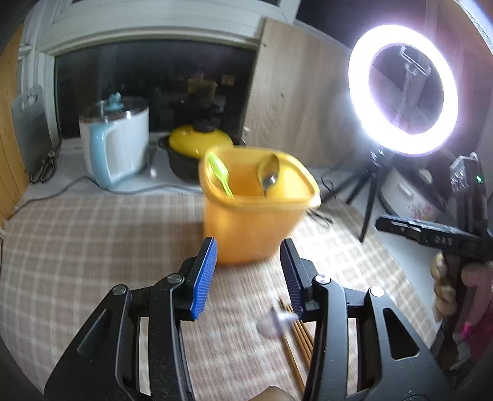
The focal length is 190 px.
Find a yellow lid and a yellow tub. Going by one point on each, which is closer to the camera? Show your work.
Yellow lid: pixel (190, 142), depth ≈ 35.4 cm
Yellow tub: pixel (249, 224), depth ≈ 20.6 cm
Depths: 20.6 < 35.4
Closer: yellow tub
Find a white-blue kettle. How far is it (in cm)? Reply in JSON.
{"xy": [113, 126], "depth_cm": 26.2}
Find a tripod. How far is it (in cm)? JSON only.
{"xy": [372, 171], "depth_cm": 33.5}
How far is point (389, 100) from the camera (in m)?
0.25
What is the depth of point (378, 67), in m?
0.22
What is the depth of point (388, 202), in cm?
50.5
